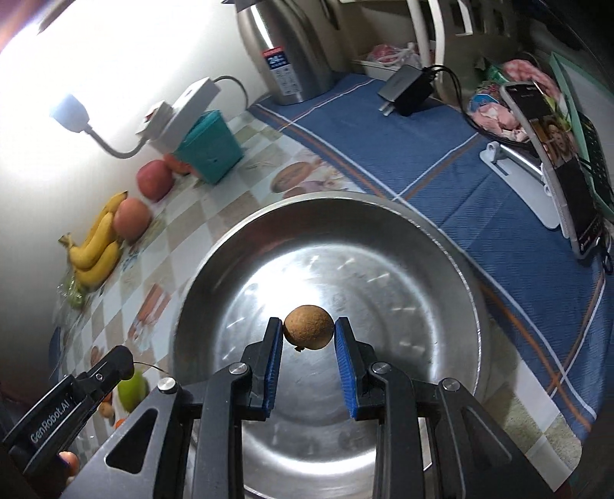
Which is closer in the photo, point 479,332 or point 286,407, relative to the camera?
point 479,332

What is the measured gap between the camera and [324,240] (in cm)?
19.6

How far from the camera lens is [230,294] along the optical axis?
0.205 metres

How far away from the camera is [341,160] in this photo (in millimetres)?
239

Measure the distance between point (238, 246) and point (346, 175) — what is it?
12.7 cm

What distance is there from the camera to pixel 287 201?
0.191 metres

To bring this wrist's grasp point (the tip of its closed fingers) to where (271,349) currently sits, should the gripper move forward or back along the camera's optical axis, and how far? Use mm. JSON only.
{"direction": "back", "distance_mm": 37}

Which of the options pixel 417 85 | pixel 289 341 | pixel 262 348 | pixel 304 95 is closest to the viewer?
pixel 262 348

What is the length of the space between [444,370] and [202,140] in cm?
34.0

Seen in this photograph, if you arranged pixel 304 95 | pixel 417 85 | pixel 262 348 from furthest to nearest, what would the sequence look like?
pixel 304 95 > pixel 417 85 > pixel 262 348

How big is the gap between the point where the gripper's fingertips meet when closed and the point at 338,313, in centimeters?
4.7

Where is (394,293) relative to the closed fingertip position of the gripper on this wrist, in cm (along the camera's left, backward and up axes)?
(-6.3, -3.1, 1.5)

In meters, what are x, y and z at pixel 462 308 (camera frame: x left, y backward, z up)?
(-0.094, -0.118, -0.027)

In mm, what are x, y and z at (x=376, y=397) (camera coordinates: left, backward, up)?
(-24, -68, -45)

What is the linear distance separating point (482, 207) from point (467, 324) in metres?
0.116

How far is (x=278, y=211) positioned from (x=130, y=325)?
0.260 metres

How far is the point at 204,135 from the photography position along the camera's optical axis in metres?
0.247

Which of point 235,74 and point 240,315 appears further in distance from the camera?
point 235,74

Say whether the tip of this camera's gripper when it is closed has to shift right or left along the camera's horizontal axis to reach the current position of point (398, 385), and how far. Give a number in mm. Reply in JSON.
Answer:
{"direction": "right", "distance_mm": 30}

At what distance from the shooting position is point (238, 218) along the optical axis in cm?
25.1

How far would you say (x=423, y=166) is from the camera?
200 mm

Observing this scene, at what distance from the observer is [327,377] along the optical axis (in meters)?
0.152

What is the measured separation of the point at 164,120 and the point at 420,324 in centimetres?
32.9

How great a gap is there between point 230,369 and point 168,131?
27.2 centimetres

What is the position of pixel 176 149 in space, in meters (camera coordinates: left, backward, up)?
(0.160, -0.235, 0.141)

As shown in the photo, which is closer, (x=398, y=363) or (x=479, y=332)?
(x=479, y=332)

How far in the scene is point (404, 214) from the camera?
148 millimetres
